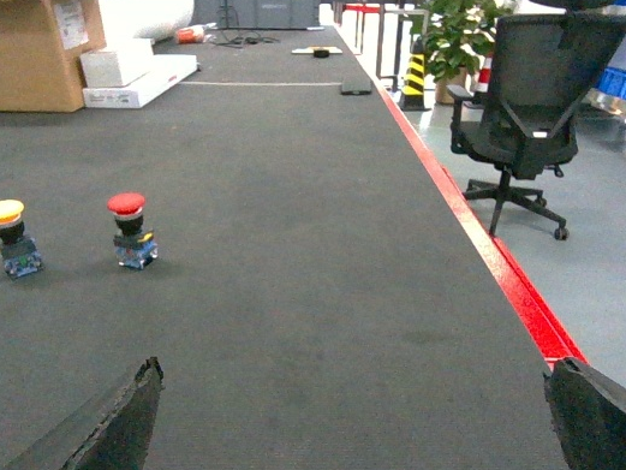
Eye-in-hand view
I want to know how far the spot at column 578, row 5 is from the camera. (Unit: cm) around 181.2 cm
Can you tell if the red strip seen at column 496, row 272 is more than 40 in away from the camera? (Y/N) N
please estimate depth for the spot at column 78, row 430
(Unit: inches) around 2.9 in
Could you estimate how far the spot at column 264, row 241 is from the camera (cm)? around 60.9 cm
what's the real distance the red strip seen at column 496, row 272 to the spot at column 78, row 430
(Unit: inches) around 21.3 in
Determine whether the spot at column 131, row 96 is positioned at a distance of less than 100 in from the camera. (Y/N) Y
